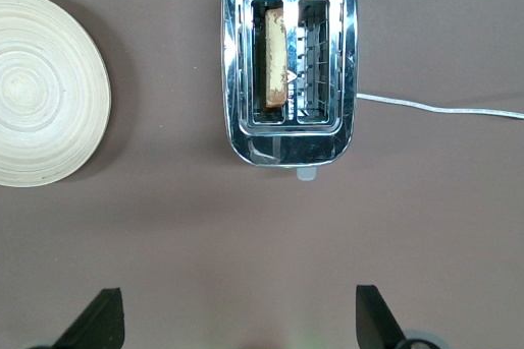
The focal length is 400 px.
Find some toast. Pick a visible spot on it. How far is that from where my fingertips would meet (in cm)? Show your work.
Where the fingertips would meet: pixel (240, 293), depth ≈ 16.4 cm
Toast: pixel (274, 63), depth ≈ 44.0 cm
Ahead = object depth - fingertip depth = 44.0 - 16.4 = 27.6 cm
Right of the fingertips ≈ 2.0 cm
Down from the fingertips ≈ -15.6 cm
Total distance = sqrt(ahead^2 + right^2 + down^2) = sqrt(27.6^2 + 2.0^2 + (-15.6)^2) = 31.8 cm
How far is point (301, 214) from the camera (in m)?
0.675
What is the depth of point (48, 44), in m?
0.597
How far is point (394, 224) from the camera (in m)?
0.679
